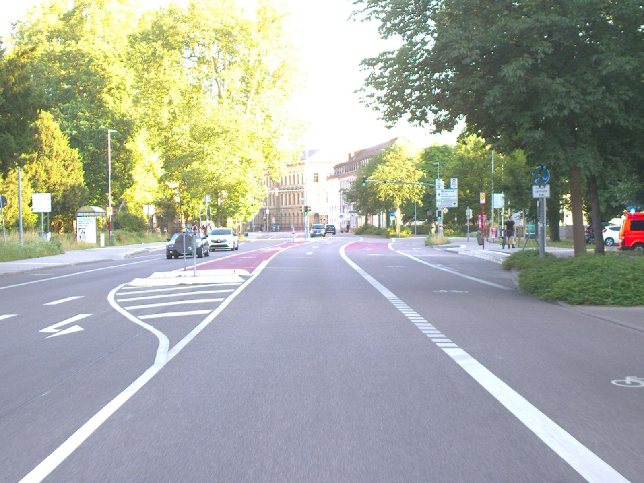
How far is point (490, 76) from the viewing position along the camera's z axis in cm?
2930

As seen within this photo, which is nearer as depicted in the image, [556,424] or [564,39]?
[556,424]

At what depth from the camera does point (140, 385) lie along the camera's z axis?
1273 centimetres

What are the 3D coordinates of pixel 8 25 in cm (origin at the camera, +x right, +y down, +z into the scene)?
(-1055, -722, 4634)

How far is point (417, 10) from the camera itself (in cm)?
3114

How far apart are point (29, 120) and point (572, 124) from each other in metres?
23.0

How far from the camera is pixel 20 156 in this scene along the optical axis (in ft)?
152

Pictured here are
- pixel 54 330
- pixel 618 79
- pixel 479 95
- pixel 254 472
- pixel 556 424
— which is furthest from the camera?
pixel 479 95

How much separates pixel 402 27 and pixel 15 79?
17.6 m

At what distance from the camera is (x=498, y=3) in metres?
30.0

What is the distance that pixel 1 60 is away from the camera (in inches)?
1791

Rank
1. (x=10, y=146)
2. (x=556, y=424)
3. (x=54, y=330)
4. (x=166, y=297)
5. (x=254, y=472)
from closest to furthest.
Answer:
(x=254, y=472)
(x=556, y=424)
(x=54, y=330)
(x=166, y=297)
(x=10, y=146)

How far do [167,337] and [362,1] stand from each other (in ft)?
53.7

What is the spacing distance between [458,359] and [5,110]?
30.7m

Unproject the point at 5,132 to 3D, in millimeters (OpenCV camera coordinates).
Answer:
(-9830, -3362, 42740)

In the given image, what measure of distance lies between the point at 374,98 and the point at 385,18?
1936 millimetres

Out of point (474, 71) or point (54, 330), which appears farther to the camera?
point (474, 71)

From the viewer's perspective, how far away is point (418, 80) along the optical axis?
2996 cm

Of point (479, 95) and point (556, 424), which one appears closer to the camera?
point (556, 424)

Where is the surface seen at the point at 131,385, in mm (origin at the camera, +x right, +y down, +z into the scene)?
(-1774, 1326, 12807)

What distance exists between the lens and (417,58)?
1190 inches

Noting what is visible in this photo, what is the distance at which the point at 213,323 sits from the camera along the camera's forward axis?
67.6 ft

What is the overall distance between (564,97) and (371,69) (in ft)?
17.0
